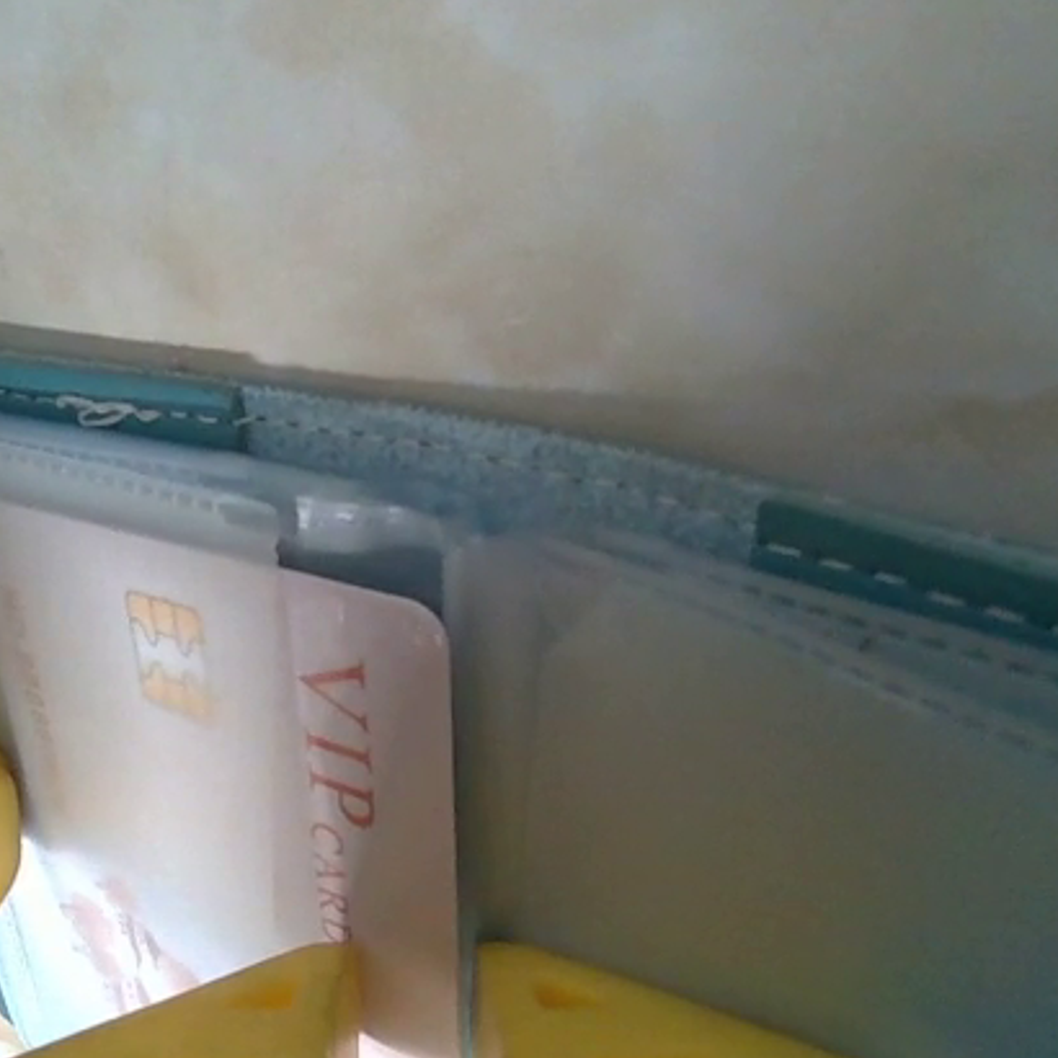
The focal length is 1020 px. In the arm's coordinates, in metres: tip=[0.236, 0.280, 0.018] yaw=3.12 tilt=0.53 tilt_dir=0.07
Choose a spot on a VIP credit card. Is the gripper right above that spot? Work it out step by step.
VIP credit card: pixel (372, 778)
Spot straight below the gripper: (417, 990)
Error right in the image ≈ -0.004 m
Error up in the image ≈ 0.023 m
Image right, in the arm's axes = (cos(yaw), sin(yaw)) = (cos(3.12), sin(3.12)) = (-1.000, 0.022)
Image up, in the arm's axes = (-sin(yaw), cos(yaw)) = (-0.022, -1.000)
Move = error right × image right + error up × image up = -0.004 × (-1.000, 0.022) + 0.023 × (-0.022, -1.000) = (0.003, -0.023) m
Target = tip + move = (0.236, 0.280) + (0.003, -0.023) = (0.239, 0.257) m
Length of the move = √(0.003² + (-0.023)²) = 0.023 m
Lined up (within 0.02 m)? 0.023 ≥ 0.02, so no
